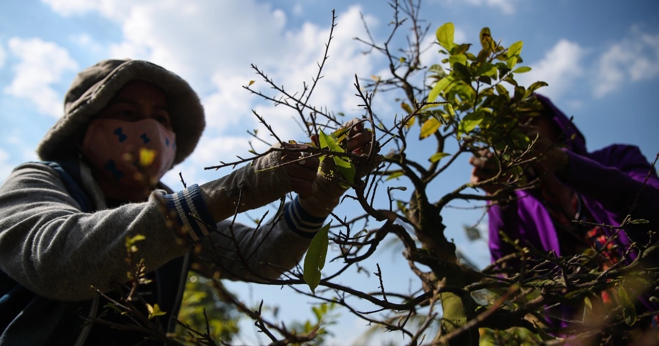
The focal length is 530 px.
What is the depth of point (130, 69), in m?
1.166
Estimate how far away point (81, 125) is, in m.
1.166
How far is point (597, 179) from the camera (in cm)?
98.5
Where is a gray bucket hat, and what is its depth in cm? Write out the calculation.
Position in the image: (104, 91)
Edges: (65, 105), (199, 100)
Span in pixels = sqrt((199 - 65)^2 + (105 - 100)^2) = 134 px
Actual span ≈ 30.8 cm
Depth = focal length * actual span / span in pixels = 530 * 30.8 / 134 = 121.8 cm
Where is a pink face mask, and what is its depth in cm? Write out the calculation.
Position in the image: (129, 150)
Edges: (83, 141), (173, 158)
Span in pixels = sqrt((173 - 83)^2 + (158 - 141)^2) = 92 px
Actual span ≈ 19.3 cm
Depth = focal length * actual span / span in pixels = 530 * 19.3 / 92 = 111.2 cm
